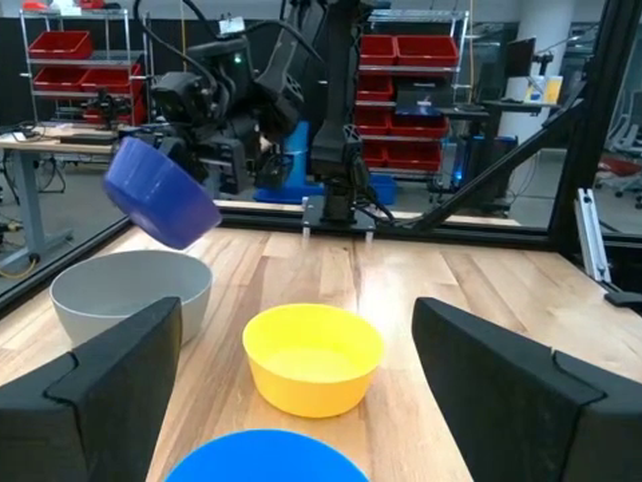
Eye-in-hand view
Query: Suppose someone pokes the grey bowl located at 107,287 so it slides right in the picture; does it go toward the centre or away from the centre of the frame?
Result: toward the centre
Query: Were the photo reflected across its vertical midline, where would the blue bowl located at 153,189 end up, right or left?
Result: right
